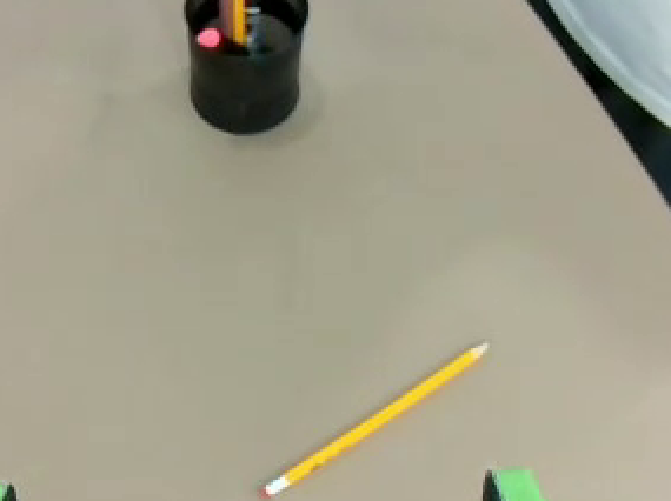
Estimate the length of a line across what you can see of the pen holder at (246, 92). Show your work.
Real size ~ 7.0 cm
Edges: (192, 53), (300, 44)
Apparent size = sqrt((300 - 192)**2 + (53 - 44)**2) = 108 px
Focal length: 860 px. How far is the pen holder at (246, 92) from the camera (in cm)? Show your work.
Distance = focal length * real size / apparent size = 860 * 7.0 / 108 = 55.7 cm
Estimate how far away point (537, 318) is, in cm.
56.9
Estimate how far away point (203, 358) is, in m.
0.56
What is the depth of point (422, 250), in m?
0.59
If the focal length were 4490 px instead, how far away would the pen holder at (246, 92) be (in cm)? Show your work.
Distance = focal length * real size / apparent size = 4490 * 7.0 / 108 = 291.0 cm
